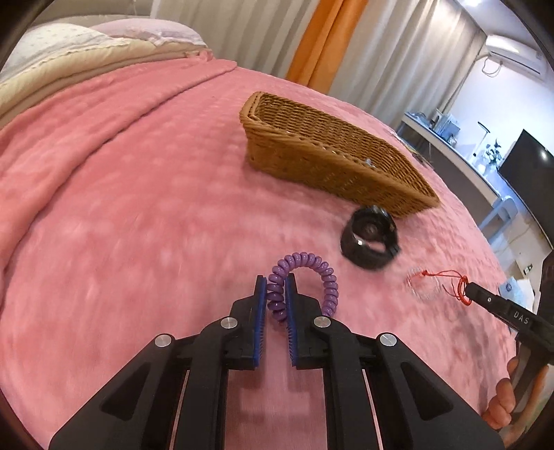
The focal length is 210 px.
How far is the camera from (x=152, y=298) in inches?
4.11

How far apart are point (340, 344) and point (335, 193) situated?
210mm

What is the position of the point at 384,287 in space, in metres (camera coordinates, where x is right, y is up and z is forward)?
(0.100, -0.054, 0.175)

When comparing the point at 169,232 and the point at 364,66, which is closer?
the point at 169,232

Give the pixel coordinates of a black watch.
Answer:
[371,239]

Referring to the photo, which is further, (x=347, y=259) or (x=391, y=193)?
(x=391, y=193)

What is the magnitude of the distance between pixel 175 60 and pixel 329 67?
1467 mm

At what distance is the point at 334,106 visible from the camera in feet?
2.79

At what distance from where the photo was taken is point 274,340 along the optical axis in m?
0.11

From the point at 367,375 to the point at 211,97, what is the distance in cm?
50.8

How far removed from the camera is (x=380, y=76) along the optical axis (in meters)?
1.47

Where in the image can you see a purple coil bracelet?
[312,273]

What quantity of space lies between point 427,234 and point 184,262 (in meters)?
0.34

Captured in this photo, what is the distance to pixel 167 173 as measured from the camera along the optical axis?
179 mm

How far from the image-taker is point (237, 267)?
0.462ft

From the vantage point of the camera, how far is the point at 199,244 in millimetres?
142

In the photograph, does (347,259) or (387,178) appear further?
(387,178)

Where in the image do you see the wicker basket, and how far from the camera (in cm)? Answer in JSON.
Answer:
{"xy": [332, 166], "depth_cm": 20.8}

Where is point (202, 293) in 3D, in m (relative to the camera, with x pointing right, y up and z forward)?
(-0.045, -0.039, 0.119)

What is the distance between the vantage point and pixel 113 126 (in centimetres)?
18.6
